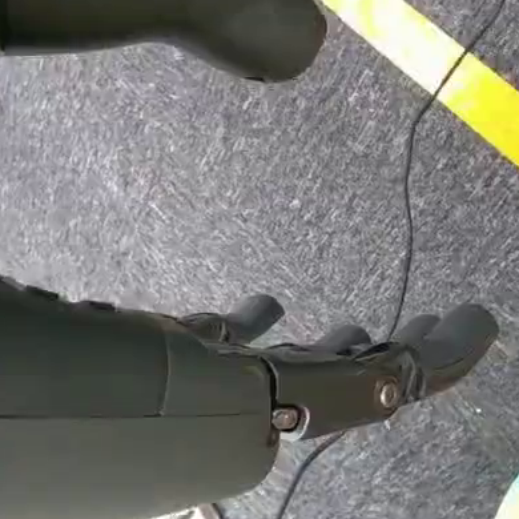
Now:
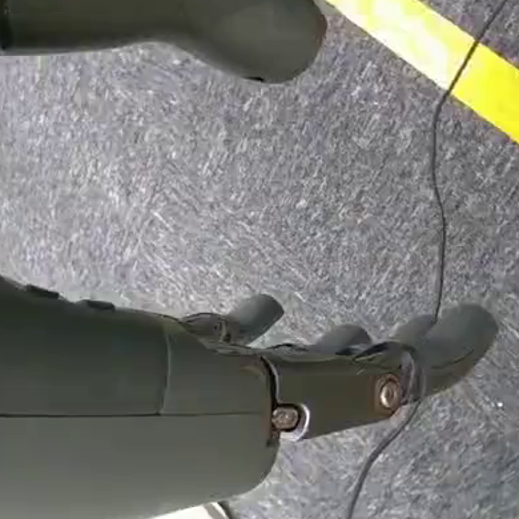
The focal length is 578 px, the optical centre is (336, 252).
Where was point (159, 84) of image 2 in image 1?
[160, 78]
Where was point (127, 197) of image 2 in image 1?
[125, 187]
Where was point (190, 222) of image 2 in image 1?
[186, 216]
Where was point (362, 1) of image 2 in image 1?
[362, 10]
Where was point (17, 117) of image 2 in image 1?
[20, 102]
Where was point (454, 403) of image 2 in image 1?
[434, 407]
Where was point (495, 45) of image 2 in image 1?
[490, 61]
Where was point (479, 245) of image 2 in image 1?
[466, 255]
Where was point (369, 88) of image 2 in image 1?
[365, 95]
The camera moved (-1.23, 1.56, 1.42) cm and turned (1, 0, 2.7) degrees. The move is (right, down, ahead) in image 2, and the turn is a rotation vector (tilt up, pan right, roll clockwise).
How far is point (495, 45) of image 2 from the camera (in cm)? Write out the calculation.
In image 1: (490, 61)
Lens distortion: small
Without the rotation = (490, 61) rotated by (-1, 0, -2.7) degrees = (480, 65)
Parallax in y = 65 - 45 = 20 px
Pixels from centre = 65 - 252 = -187 px
Depth = (focal length · move down - pixels from centre · move ahead) / parallax = (578 · 1.56 - (-187) · 1.42) / 20 = (901.68 - (-265.54)) / 20 = 1167.22 / 20 = 58.4 cm
